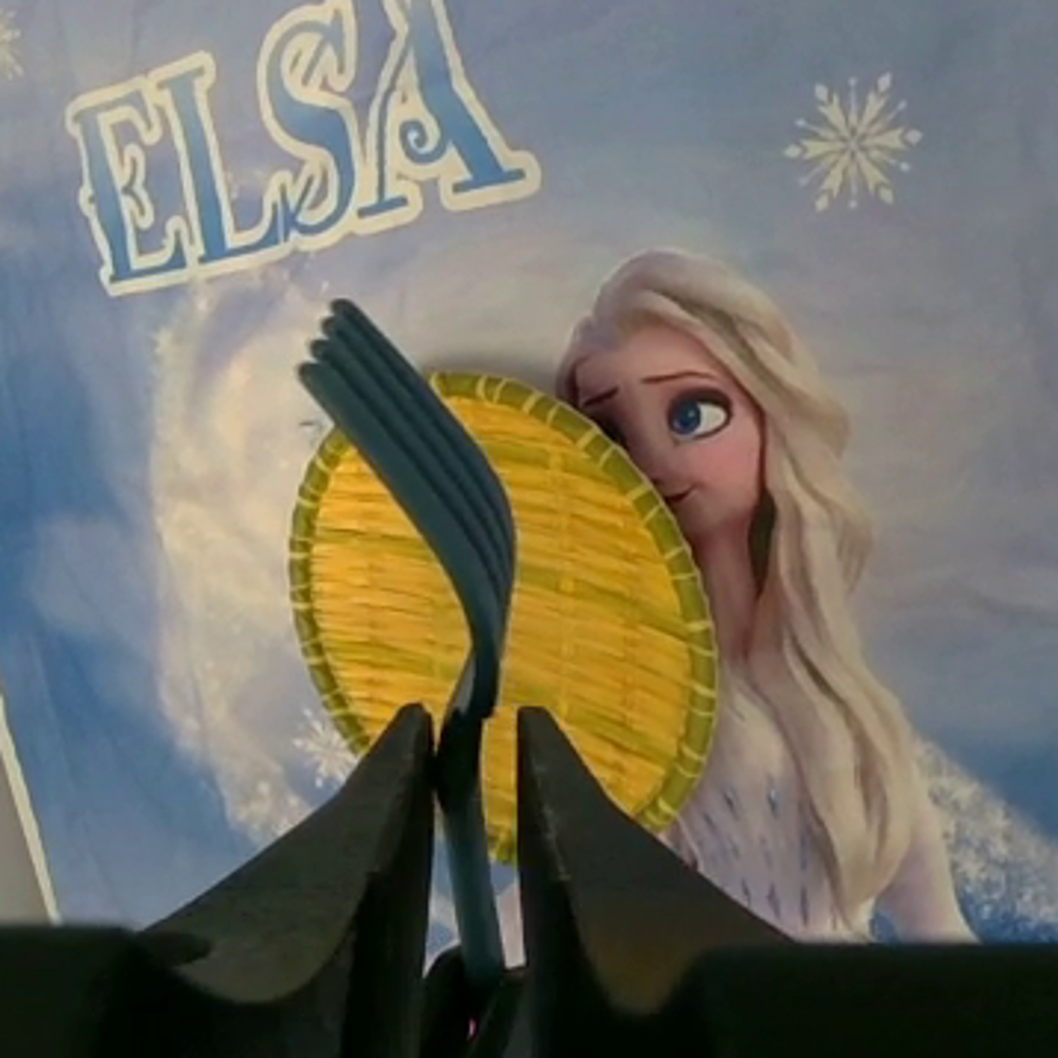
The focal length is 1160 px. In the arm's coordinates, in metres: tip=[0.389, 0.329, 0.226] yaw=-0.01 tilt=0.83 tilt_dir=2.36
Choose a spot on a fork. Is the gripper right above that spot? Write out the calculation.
Fork: pixel (432, 468)
Where the gripper would land: (957, 461)
Gap right in the image ≈ 0.008 m (measured parallel to the ground, though from here the point appears left of the landing spot)
Gap up in the image ≈ 0.038 m
Image right, in the arm's axes = (cos(yaw), sin(yaw)) = (cos(-0.01), sin(-0.01)) = (1.000, -0.010)
Image up, in the arm's axes = (-sin(yaw), cos(yaw)) = (0.010, 1.000)
Move = gap right × image right + gap up × image up = 0.008 × (1.000, -0.010) + 0.038 × (0.010, 1.000) = (0.008, 0.038) m
Goal = tip + move = (0.389, 0.329) + (0.008, 0.038) = (0.397, 0.367) m
Length of the move = √(0.008² + 0.038²) = 0.039 m
Lined up (within 0.02 m)? 0.039 ≥ 0.02, so no
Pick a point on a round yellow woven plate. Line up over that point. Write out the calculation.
Round yellow woven plate: pixel (610, 633)
Where the gripper would land: (957, 461)
Gap right in the image ≈ -0.099 m
Gap up in the image ≈ -0.071 m
Image right, in the arm's axes = (cos(yaw), sin(yaw)) = (cos(-0.01), sin(-0.01)) = (1.000, -0.010)
Image up, in the arm's axes = (-sin(yaw), cos(yaw)) = (0.010, 1.000)
Move = gap right × image right + gap up × image up = -0.099 × (1.000, -0.010) + (-0.071) × (0.010, 1.000) = (-0.100, -0.070) m
Goal = tip + move = (0.389, 0.329) + (-0.100, -0.070) = (0.289, 0.259) m
Length of the move = √((-0.100)² + (-0.070)²) = 0.122 m
Lined up already (within 0.02 m)? 0.122 ≥ 0.02, so no
